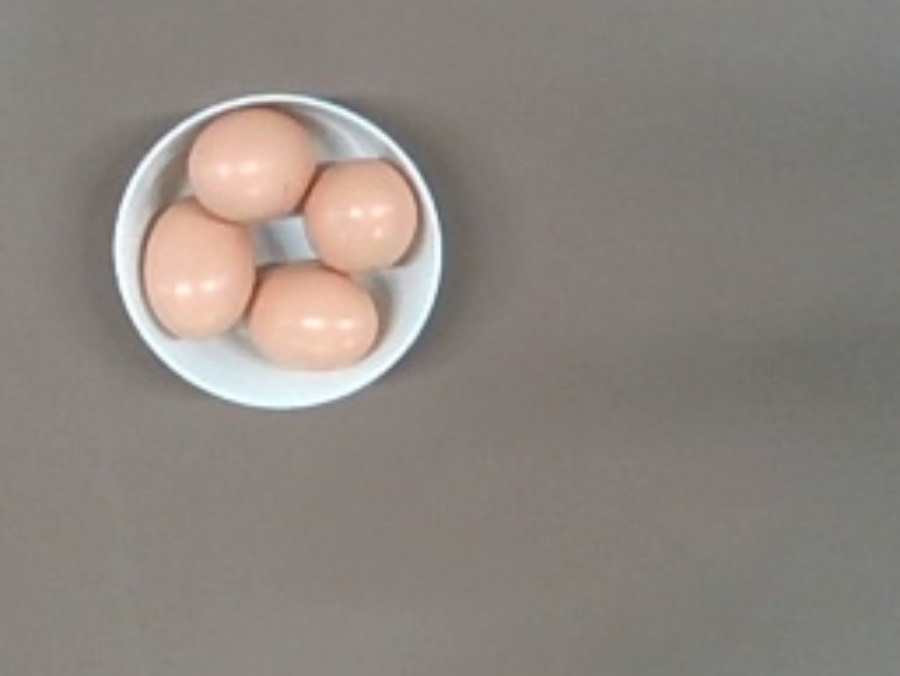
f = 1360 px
Left or right: which direction should I push the bowl near column 222, row 366 to close its gap with the photo's centre line?
Answer:
right
From which side should air be blown at the bowl near column 222, row 366 to move it away from the photo's middle, left or right?
Answer:
right
